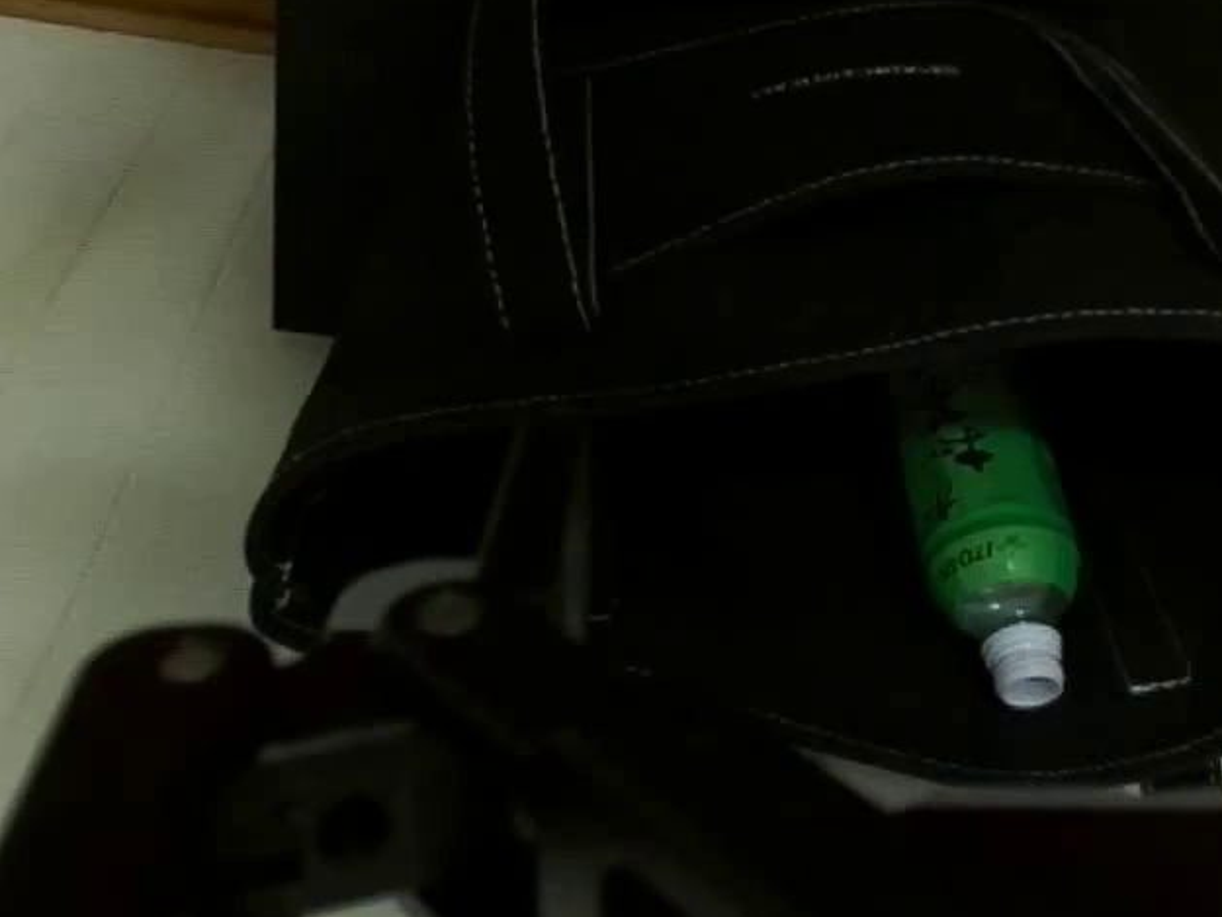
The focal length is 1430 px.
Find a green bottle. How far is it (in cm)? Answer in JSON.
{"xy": [992, 513], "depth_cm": 59.7}
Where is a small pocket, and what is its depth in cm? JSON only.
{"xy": [880, 124], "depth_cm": 54.2}
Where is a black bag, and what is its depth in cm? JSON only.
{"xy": [845, 266], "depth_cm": 48.6}
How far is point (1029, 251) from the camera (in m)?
0.475
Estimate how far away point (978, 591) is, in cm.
57.8
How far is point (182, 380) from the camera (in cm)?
79.5
